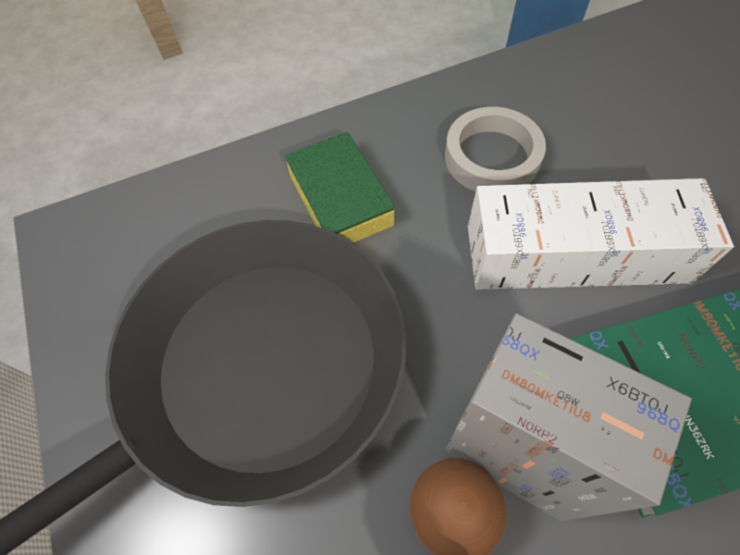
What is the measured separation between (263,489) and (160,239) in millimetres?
277

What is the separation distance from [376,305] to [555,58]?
0.406 meters

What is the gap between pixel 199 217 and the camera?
1.701ft

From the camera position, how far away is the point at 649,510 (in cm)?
36.2

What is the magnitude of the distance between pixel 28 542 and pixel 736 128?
0.983m

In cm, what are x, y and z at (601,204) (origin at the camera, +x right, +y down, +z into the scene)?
(19.8, -6.2, 42.8)

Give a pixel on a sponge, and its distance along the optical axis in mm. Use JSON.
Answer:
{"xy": [340, 188], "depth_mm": 488}

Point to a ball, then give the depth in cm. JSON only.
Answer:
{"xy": [458, 509], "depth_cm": 31.9}

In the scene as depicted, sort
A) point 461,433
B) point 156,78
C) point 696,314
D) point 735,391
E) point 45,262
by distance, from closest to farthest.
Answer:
1. point 461,433
2. point 735,391
3. point 696,314
4. point 45,262
5. point 156,78

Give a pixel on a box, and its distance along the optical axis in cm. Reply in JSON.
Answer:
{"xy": [595, 234], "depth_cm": 41.4}

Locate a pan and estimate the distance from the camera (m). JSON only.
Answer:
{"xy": [242, 372], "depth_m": 0.433}

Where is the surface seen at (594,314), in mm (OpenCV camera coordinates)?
(202, 34, 450)

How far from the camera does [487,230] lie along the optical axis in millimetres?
420

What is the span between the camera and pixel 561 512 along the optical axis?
351 mm

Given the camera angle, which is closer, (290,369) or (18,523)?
(18,523)

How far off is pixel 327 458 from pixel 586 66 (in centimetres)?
53.8

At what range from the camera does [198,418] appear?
41.6 centimetres

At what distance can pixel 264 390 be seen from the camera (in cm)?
42.5

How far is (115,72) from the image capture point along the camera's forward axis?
176.6 cm

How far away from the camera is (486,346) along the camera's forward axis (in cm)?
44.0
